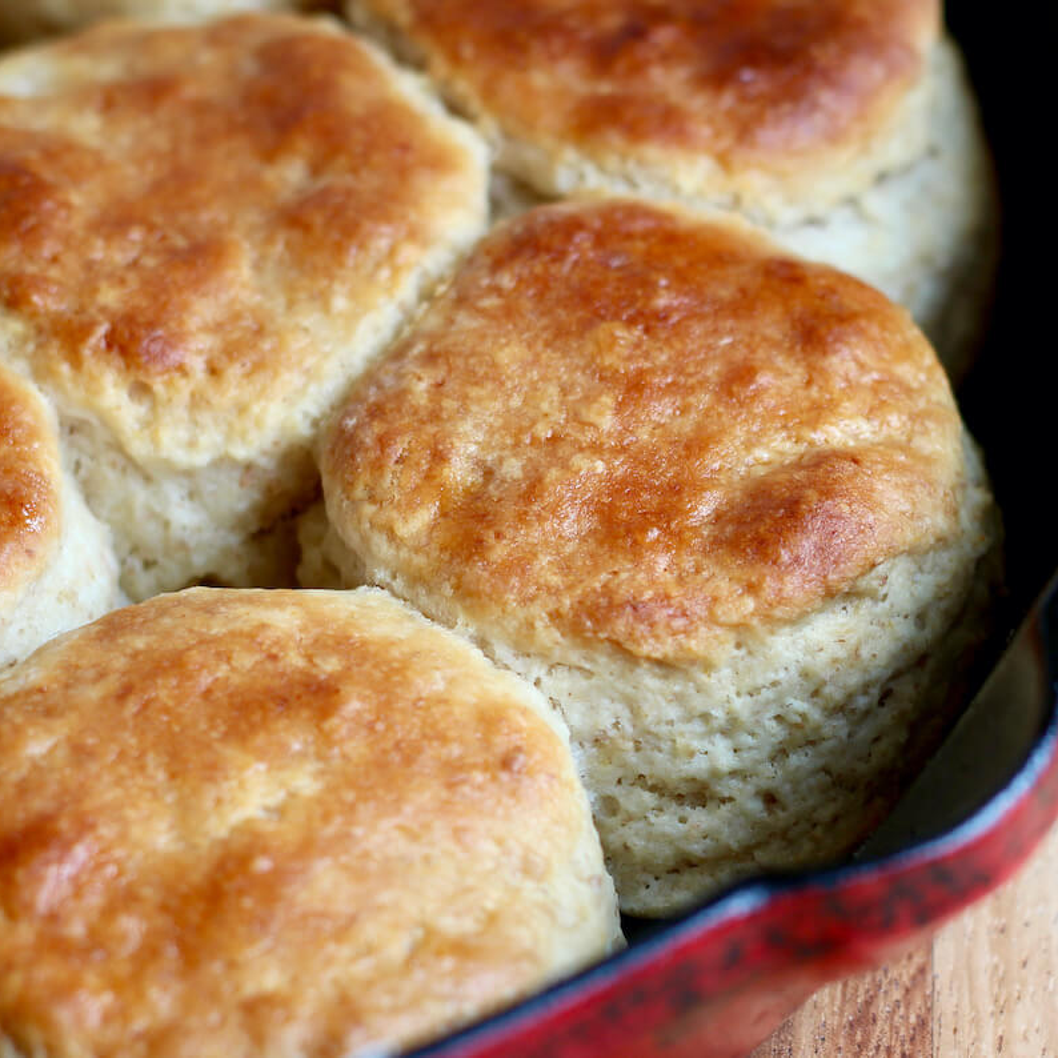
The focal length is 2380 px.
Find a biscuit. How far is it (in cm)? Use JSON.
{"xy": [677, 527], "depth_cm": 23.7}
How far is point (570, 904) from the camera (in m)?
0.22
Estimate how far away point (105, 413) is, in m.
0.26
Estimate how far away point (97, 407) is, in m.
0.26
